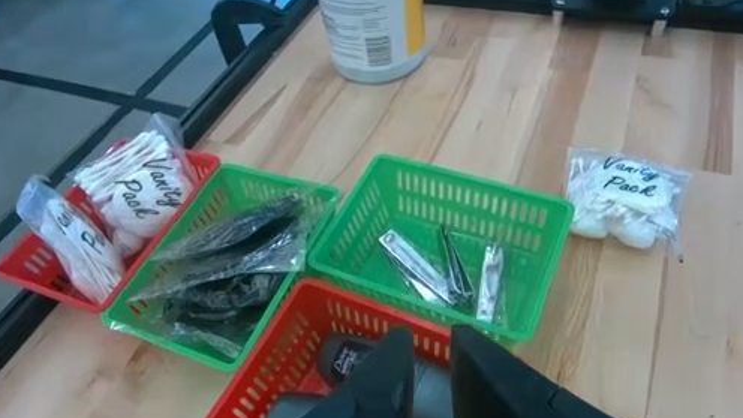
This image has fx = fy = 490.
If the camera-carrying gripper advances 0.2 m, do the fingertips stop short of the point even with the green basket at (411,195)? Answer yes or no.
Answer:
yes
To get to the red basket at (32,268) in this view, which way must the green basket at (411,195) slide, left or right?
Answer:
left
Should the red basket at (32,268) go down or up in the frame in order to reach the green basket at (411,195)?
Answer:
up
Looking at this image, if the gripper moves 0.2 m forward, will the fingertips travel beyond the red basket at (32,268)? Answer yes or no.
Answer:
no
